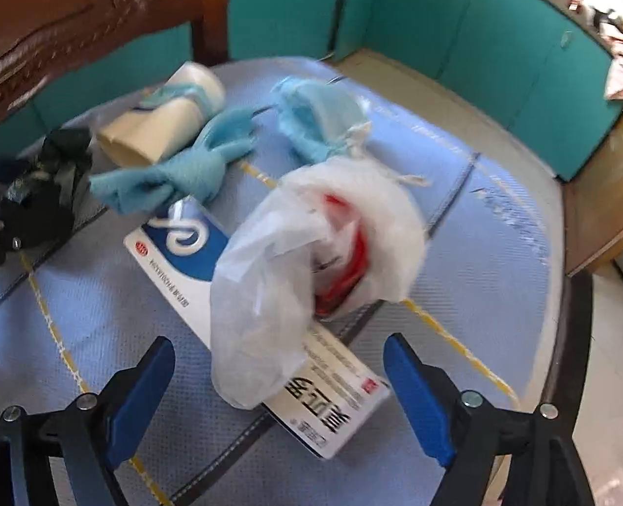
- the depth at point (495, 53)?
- From where the picture was taken, point (495, 53) is about 37 in away.
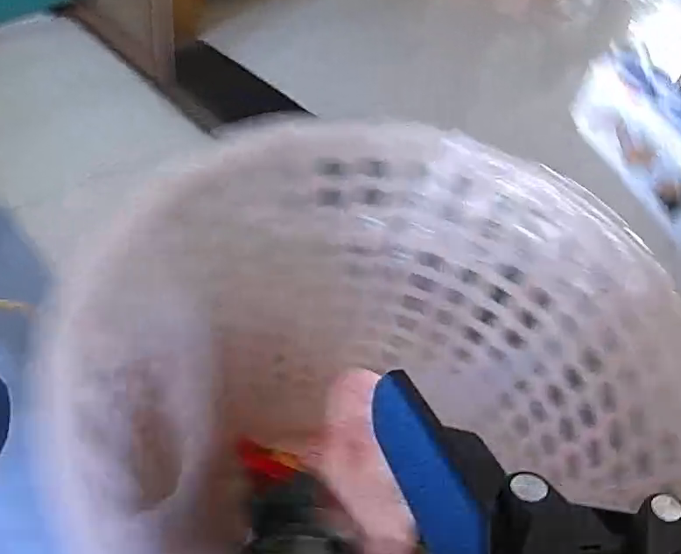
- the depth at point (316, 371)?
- From where the picture was taken, point (316, 371) is about 15 in away.
